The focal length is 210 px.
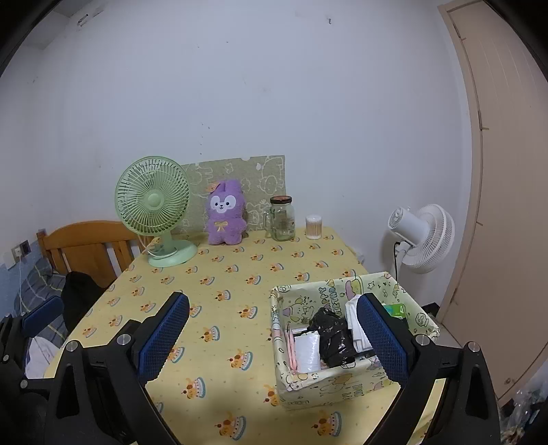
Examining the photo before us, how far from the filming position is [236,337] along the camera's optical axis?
0.330 m

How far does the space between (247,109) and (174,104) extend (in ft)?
0.915

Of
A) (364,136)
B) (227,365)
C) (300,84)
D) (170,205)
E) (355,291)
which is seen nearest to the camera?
(227,365)

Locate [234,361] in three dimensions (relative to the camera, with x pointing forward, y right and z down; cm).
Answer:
(28.2, -5.9, 19.4)

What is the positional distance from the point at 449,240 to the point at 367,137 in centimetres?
49.6

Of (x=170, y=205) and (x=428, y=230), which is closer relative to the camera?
(x=170, y=205)

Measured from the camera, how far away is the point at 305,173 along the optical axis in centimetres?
74.8

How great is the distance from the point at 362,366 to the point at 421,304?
1294 millimetres

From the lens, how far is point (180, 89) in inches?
23.32

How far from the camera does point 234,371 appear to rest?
0.864 feet

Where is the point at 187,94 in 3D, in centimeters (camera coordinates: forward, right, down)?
(60.4, -31.2, -52.1)

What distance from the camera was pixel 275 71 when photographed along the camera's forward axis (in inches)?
23.54

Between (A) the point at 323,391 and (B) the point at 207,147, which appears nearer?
(A) the point at 323,391

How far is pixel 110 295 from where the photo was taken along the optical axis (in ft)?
1.389

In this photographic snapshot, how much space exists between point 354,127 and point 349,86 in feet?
0.573

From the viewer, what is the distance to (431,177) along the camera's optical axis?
76.8cm

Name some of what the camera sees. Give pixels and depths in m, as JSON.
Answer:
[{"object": "counter", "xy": [239, 284], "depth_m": 0.483}, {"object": "pale green fan", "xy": [153, 201], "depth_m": 0.465}, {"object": "purple plush toy", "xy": [226, 214], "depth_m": 0.678}]

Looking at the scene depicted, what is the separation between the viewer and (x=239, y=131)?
678 millimetres
